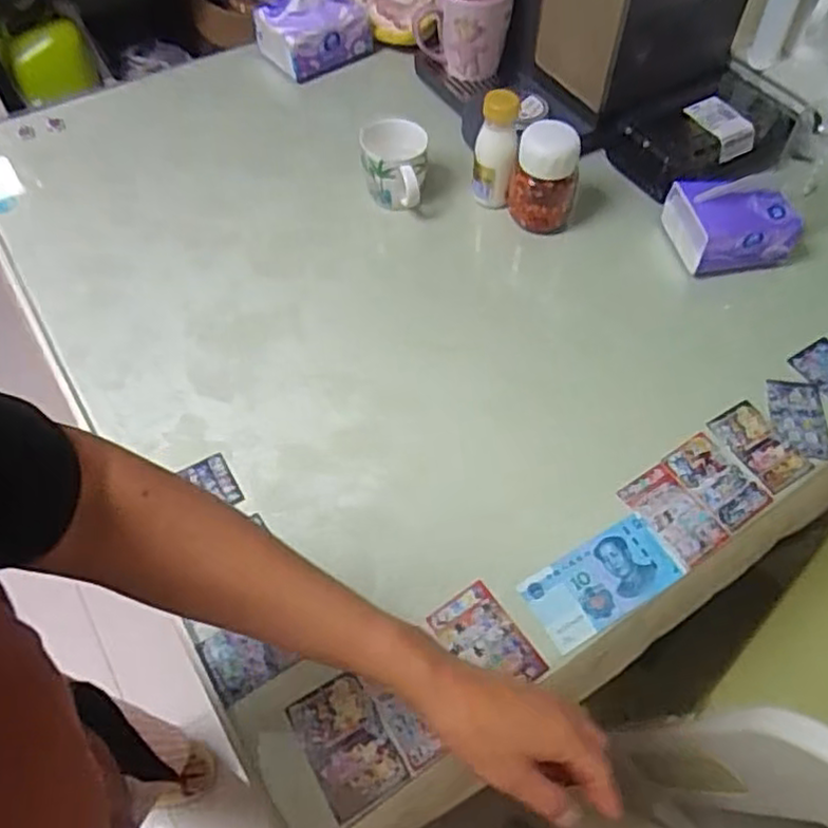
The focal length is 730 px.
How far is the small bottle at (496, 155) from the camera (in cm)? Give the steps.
Opposite edges: (499, 88), (491, 208)
Real size ≈ 14.2 cm
Apparent size = √((499 - 491)² + (208 - 88)²) = 120 px
Distance from the camera = focal length × real size / apparent size = 730 × 14.2 / 120 = 86.4 cm
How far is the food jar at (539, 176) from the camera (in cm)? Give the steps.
Opposite edges: (557, 120), (533, 233)
Real size ≈ 13.6 cm
Apparent size = √((557 - 533)² + (233 - 120)²) = 116 px
Distance from the camera = focal length × real size / apparent size = 730 × 13.6 / 116 = 85.6 cm
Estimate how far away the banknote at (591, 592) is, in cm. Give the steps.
Opposite edges: (539, 623), (662, 543)
Real size ≈ 12.9 cm
Apparent size = √((662 - 539)² + (623 - 543)²) = 147 px
Distance from the camera = focal length × real size / apparent size = 730 × 12.9 / 147 = 64.1 cm
